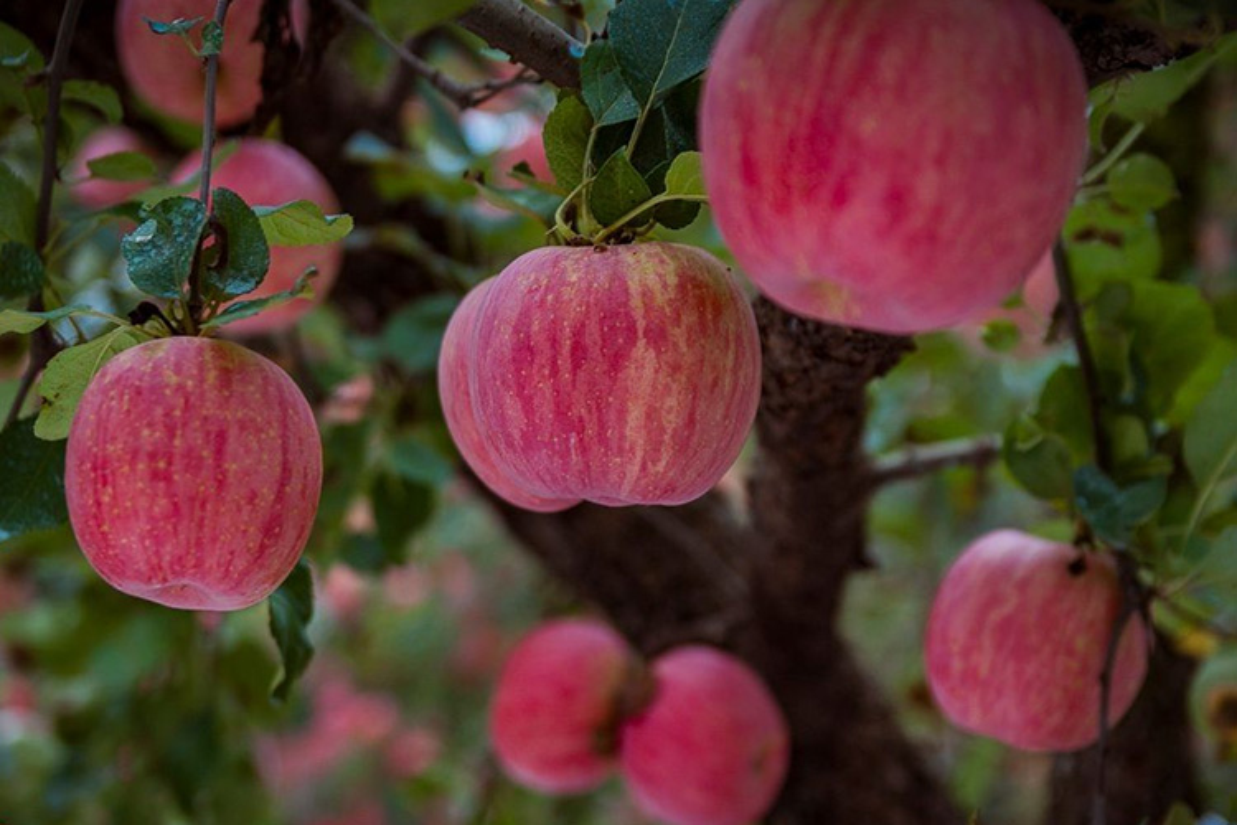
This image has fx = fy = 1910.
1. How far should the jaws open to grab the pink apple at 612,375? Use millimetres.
Best guess: 79 millimetres.
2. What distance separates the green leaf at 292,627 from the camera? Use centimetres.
Roughly 59.1 centimetres.
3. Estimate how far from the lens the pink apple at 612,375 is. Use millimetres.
I'd say 495 millimetres.
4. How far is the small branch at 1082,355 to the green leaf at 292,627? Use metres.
Around 0.272 metres.
